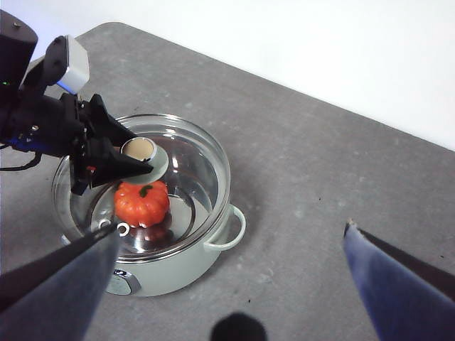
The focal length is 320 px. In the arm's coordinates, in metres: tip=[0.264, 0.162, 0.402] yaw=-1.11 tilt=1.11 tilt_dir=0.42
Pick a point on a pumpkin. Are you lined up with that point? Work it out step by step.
Pumpkin: pixel (141, 205)
Spot straight below the gripper: below the picture
Error right in the picture ≈ -0.104 m
Error up in the picture ≈ 0.200 m
Picture right, in the arm's axes = (cos(yaw), sin(yaw)) = (cos(-1.11), sin(-1.11)) = (0.445, -0.896)
Picture up, in the arm's axes = (-sin(yaw), cos(yaw)) = (0.896, 0.445)
Move = error right × picture right + error up × picture up = -0.104 × (0.445, -0.896) + 0.200 × (0.896, 0.445) = (0.133, 0.182) m
Goal = tip + move = (0.264, 0.162) + (0.133, 0.182) = (0.397, 0.344) m
Distance to move = √(0.133² + 0.182²) = 0.225 m
Lined up (within 0.02 m)? 0.225 ≥ 0.02, so no
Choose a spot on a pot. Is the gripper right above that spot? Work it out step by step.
Pot: pixel (152, 266)
Spot straight below the gripper: below the picture
Error right in the picture ≈ -0.070 m
Error up in the picture ≈ 0.104 m
Picture right, in the arm's axes = (cos(yaw), sin(yaw)) = (cos(-1.11), sin(-1.11)) = (0.445, -0.896)
Picture up, in the arm's axes = (-sin(yaw), cos(yaw)) = (0.896, 0.445)
Move = error right × picture right + error up × picture up = -0.070 × (0.445, -0.896) + 0.104 × (0.896, 0.445) = (0.062, 0.109) m
Goal = tip + move = (0.264, 0.162) + (0.062, 0.109) = (0.326, 0.271) m
Distance to move = √(0.062² + 0.109²) = 0.125 m
Lined up (within 0.02 m)? 0.125 ≥ 0.02, so no
